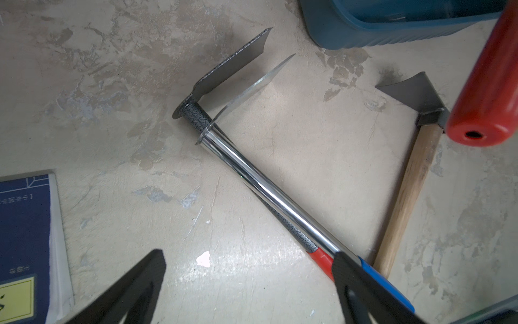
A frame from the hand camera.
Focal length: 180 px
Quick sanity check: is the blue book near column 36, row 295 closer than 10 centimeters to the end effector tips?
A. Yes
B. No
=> B
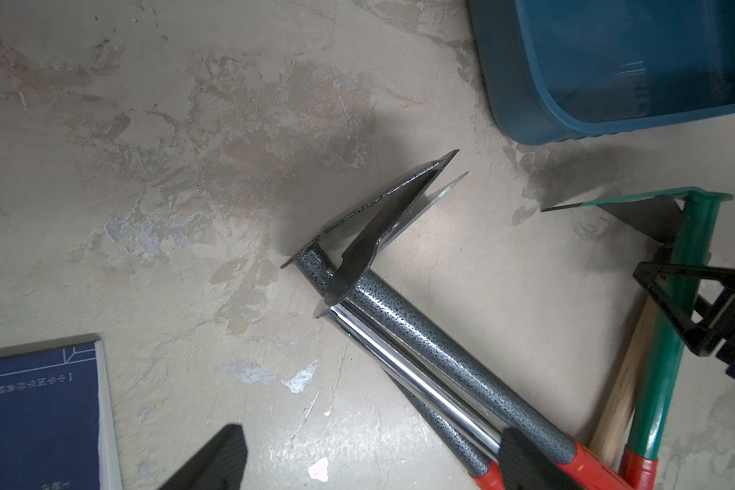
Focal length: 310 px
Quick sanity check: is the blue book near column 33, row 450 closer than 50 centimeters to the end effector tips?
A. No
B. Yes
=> B
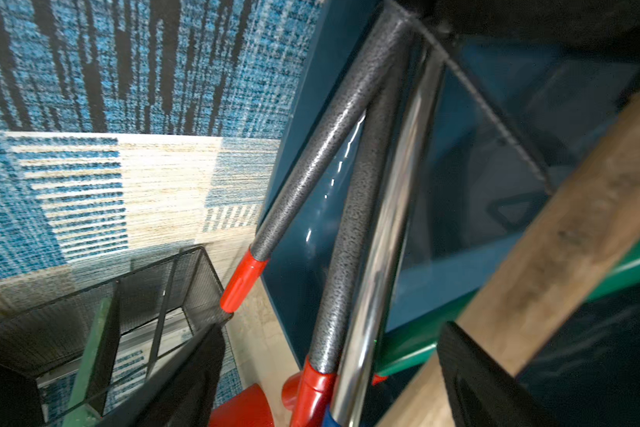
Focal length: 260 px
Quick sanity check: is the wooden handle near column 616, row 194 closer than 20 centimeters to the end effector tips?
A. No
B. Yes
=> B
